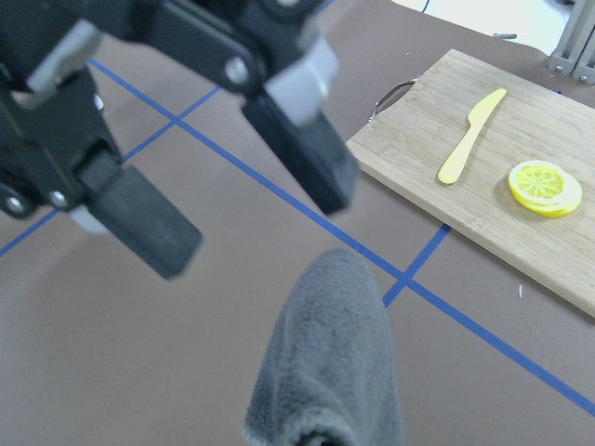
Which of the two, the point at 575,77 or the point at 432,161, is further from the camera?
the point at 575,77

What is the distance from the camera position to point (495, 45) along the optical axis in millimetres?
625

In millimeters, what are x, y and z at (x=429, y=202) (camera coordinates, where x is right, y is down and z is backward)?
(146, -22, -479)

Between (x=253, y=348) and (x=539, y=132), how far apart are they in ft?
1.360

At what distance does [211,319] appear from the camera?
1.482ft

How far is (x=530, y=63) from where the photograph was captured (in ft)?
1.956

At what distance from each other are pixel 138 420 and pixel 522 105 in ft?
1.844

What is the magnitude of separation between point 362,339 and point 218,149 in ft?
1.518

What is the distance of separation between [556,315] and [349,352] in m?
0.344

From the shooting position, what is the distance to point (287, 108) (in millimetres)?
130

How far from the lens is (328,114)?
1.944ft

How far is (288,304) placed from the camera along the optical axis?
17.5 cm

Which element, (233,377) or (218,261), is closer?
(233,377)

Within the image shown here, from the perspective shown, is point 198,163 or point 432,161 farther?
point 198,163

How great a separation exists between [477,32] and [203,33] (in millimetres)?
652

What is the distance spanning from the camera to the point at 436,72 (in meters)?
0.590

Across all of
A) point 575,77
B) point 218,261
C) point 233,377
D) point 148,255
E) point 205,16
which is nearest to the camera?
point 205,16

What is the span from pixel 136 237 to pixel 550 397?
0.379m

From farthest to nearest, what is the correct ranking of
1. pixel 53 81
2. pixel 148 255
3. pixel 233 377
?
pixel 233 377 → pixel 148 255 → pixel 53 81

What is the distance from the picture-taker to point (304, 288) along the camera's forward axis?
176 millimetres

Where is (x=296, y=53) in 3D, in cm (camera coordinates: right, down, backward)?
(-0.1, -4.7, -12.0)

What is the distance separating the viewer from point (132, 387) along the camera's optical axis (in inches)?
16.68

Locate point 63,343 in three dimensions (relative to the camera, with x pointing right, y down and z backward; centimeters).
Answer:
(-25.1, 13.0, -45.8)
